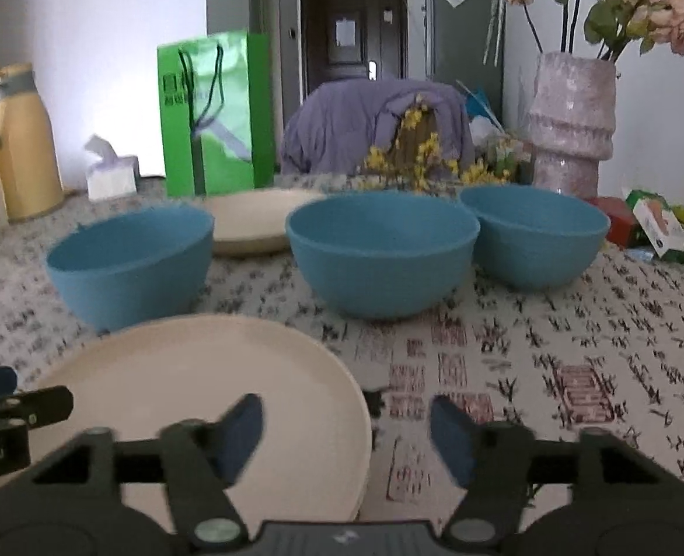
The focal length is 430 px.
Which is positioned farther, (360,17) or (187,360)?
(360,17)

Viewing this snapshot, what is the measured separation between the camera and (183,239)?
1.282ft

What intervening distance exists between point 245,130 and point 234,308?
1.352 ft

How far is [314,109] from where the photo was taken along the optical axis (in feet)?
4.273

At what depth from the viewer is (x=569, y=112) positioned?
522 mm

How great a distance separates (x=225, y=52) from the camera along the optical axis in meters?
0.620

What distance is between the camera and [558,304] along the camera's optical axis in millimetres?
357

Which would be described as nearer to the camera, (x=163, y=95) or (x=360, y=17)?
(x=163, y=95)

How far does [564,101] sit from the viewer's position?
0.523 meters

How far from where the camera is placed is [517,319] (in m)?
0.337

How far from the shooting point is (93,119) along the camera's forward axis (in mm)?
2952

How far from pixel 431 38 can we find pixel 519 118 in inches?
40.34

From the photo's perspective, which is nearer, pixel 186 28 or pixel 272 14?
pixel 186 28

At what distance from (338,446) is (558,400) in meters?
0.153

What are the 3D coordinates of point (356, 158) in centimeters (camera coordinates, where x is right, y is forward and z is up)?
(4.3, 130.0, 36.5)

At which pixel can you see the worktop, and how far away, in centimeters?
(638, 346), 29.2 centimeters

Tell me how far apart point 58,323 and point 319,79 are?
4.990 m

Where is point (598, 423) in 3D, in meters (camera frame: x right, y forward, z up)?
(0.159, 0.224, -0.088)
